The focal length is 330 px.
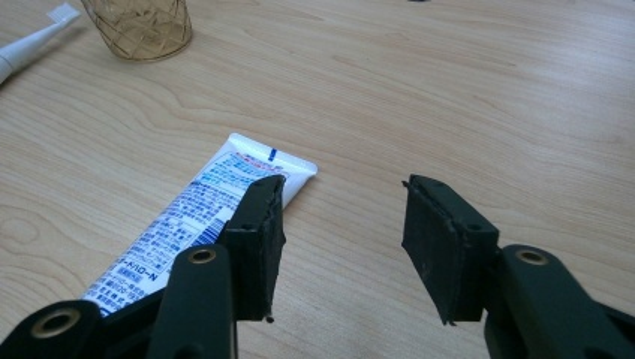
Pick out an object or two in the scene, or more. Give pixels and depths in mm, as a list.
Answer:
- tube (186, 217): 146 mm
- cup (138, 26): 248 mm

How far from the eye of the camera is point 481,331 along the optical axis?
14.5 centimetres

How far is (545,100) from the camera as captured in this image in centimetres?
24.1

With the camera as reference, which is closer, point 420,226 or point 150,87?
point 420,226

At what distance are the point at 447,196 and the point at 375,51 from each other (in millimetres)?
225

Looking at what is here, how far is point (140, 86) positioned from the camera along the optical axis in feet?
0.816

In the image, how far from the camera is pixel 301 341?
0.466 ft

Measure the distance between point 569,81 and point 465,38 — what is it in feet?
0.299

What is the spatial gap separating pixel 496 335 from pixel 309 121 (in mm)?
180

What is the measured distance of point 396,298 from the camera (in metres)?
0.153

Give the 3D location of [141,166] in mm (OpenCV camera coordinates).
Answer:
(-109, -8, 201)

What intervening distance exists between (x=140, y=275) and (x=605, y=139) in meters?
0.284

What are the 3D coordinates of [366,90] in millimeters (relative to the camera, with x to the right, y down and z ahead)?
(37, -67, 246)

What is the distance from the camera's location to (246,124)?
0.733ft

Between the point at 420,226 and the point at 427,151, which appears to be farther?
the point at 427,151

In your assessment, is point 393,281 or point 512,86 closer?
point 393,281

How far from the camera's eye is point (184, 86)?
24.9 centimetres

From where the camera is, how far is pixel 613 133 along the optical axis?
22.0cm
